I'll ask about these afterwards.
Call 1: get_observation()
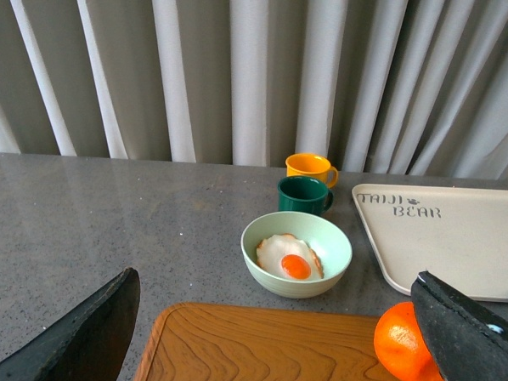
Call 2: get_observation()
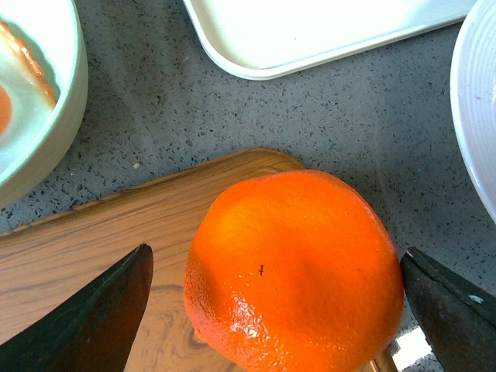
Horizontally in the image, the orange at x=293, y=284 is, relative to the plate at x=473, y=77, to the left.
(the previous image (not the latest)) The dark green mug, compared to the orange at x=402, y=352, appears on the left side in the image.
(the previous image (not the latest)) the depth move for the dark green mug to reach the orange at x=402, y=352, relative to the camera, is closer
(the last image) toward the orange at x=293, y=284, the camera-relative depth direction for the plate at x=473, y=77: closer
